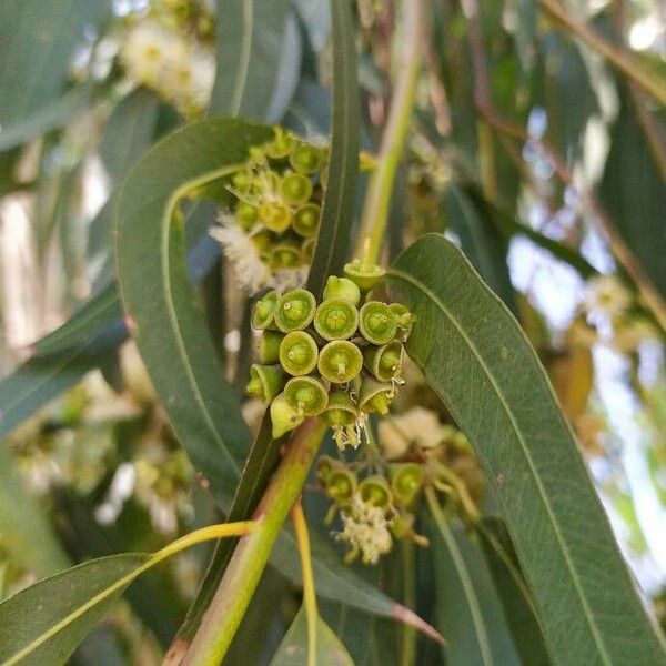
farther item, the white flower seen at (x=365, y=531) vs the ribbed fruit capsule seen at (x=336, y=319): The white flower.
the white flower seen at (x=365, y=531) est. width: 1.3 cm.
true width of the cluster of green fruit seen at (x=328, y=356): 2.7 cm.
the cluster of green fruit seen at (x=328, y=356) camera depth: 19.5 cm.
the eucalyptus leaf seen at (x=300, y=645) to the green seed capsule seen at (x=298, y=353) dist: 4.7 cm.
